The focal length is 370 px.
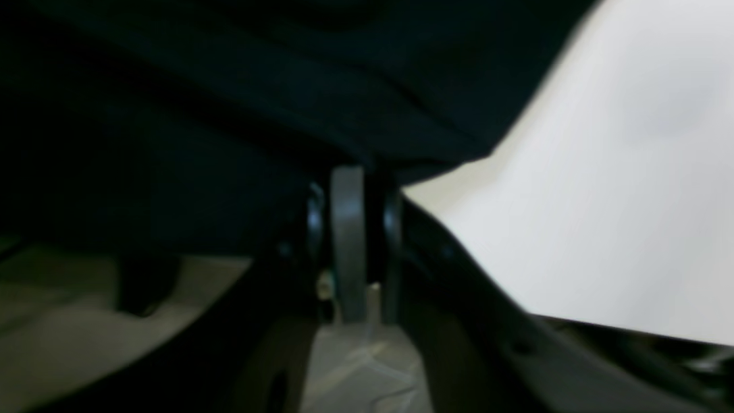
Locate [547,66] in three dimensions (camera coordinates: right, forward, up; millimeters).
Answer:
(65, 134, 50)

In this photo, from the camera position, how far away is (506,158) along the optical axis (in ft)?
0.52

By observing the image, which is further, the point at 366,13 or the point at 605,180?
the point at 605,180

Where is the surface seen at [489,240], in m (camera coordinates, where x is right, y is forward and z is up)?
(0.057, 0.171, -0.016)

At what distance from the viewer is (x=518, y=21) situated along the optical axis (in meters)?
0.13

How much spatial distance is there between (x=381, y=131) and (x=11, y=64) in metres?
0.12

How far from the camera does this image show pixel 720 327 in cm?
21.5

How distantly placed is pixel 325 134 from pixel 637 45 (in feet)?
0.43

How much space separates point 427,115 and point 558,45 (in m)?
0.05

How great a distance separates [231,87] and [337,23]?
0.130 ft

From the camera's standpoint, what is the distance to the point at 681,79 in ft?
0.52

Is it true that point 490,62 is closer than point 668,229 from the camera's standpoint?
Yes

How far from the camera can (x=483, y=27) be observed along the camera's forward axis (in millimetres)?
125

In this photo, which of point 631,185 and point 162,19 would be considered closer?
point 162,19

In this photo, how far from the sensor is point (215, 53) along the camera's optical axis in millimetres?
120

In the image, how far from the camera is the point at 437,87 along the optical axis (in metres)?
0.13

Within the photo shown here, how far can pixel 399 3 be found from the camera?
0.12 metres

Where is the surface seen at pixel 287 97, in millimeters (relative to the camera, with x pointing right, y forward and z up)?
(-27, 125, 36)

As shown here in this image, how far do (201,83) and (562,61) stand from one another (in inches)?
5.27

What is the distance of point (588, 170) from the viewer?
0.17m

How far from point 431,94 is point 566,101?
0.07 metres
